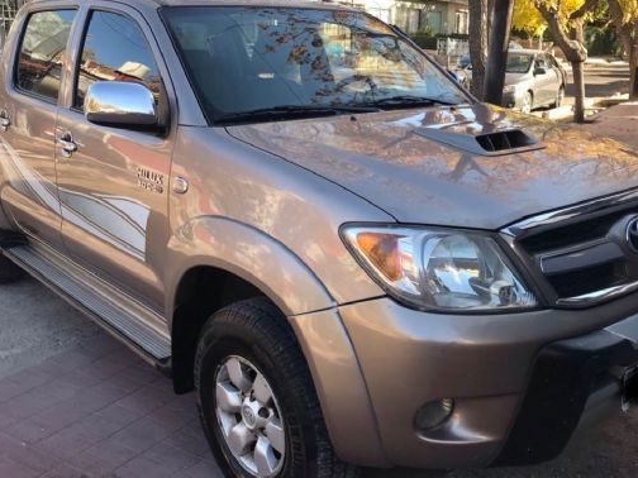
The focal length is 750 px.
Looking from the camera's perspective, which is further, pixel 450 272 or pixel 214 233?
pixel 214 233

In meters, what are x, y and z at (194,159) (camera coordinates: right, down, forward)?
(-0.48, -0.30, 2.87)

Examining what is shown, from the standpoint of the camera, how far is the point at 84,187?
3.66 metres

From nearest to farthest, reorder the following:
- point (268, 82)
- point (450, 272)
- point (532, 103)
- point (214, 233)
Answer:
point (450, 272) < point (214, 233) < point (268, 82) < point (532, 103)

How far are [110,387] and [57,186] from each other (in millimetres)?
1081

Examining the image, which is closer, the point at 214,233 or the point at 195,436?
the point at 214,233

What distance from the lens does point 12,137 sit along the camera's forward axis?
4.41 m

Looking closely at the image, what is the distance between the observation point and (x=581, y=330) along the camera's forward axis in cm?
230

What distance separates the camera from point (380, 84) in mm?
3664

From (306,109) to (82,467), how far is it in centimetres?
179

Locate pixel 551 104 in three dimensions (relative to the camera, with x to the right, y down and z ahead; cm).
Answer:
(574, -333, 1856)

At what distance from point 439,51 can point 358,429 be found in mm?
32977

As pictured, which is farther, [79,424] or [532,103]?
[532,103]

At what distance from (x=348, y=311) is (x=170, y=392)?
186 cm

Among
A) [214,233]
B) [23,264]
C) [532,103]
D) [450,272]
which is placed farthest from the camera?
[532,103]

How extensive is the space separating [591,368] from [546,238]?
0.42 metres

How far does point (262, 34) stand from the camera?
3.51 meters

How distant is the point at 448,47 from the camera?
3590 cm

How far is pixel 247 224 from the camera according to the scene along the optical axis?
259 cm

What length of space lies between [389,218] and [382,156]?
0.44 metres

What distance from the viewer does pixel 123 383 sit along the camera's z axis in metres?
3.92

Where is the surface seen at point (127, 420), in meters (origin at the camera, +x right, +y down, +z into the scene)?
(-0.91, 0.86, 3.56)

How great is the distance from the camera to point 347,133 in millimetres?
2929
